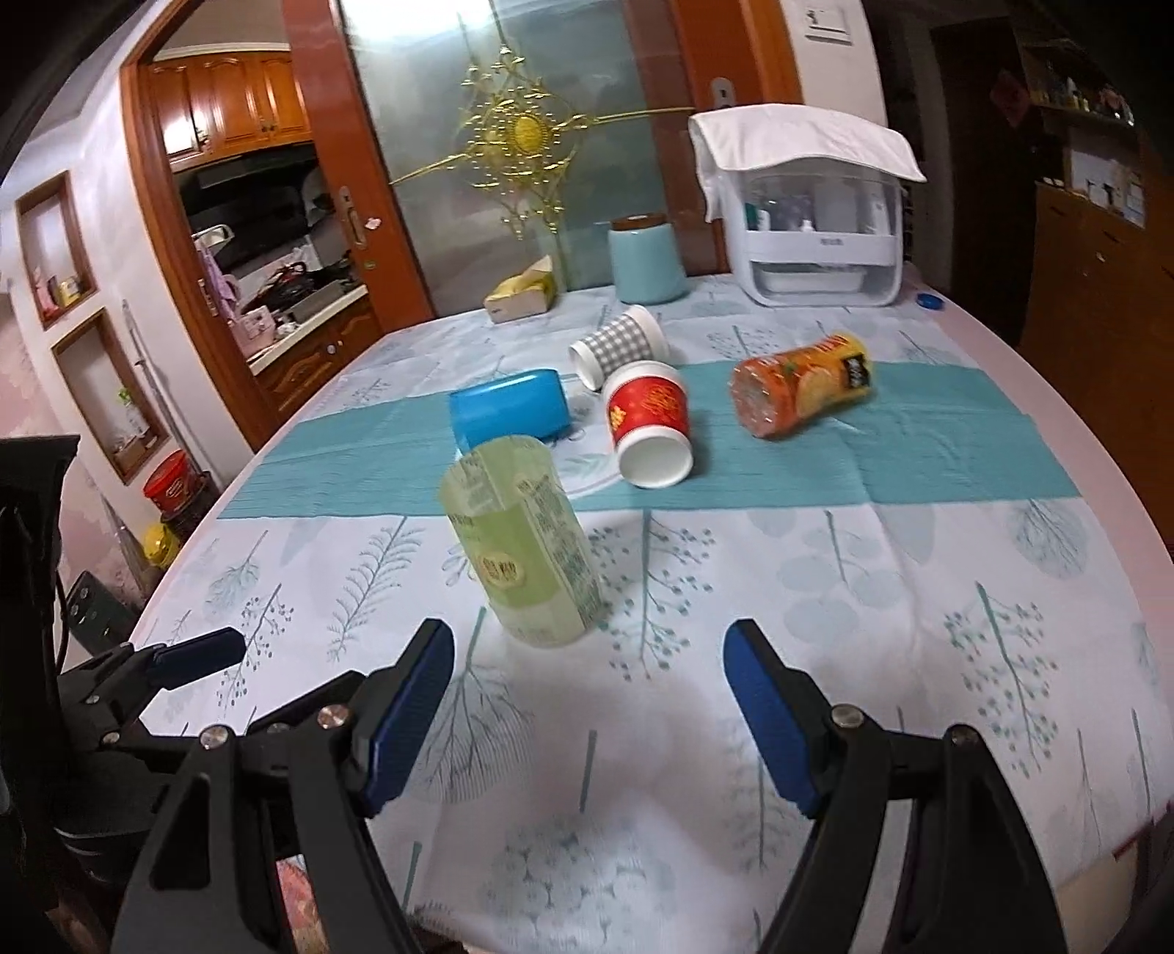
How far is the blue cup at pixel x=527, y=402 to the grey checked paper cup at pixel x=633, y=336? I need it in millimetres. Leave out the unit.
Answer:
134
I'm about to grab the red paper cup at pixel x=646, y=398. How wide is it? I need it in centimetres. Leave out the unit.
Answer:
5.6
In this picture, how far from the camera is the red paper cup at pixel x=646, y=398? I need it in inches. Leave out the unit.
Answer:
12.3
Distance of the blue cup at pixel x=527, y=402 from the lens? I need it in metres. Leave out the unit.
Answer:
0.375
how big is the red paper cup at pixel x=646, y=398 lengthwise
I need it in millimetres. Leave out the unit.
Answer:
99
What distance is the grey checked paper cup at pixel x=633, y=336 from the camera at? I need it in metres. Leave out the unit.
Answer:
0.422
